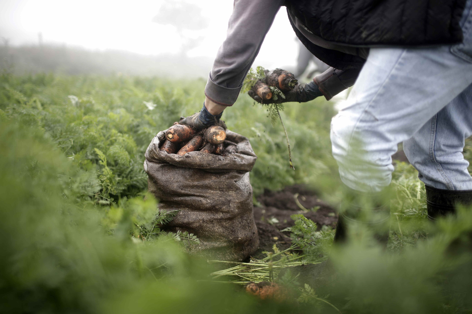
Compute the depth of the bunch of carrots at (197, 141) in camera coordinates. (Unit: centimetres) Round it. Roughly 110 centimetres from the viewpoint.
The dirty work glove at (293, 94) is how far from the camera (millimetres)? Roughly 1090 millimetres.
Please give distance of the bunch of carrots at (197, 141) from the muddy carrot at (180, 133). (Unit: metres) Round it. Roughly 0.07 metres.
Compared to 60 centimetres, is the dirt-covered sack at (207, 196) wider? no
